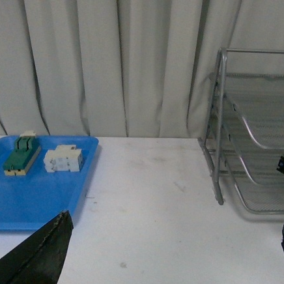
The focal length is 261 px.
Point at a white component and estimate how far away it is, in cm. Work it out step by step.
Location: (63, 159)
Opposite edges: (43, 159), (82, 157)
Size in the image = √((82 − 43)² + (159 − 157)²) = 39 px
True size ≈ 8.2 cm
Depth = focal length × true size / size in the image = 261 × 8.2 / 39 = 54.9 cm
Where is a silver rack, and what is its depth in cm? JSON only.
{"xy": [253, 130], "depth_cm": 37.6}
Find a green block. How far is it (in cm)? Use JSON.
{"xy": [22, 156], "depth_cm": 58.6}
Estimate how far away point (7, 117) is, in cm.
69.8
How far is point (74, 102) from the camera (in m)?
0.669
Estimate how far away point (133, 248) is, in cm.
41.6
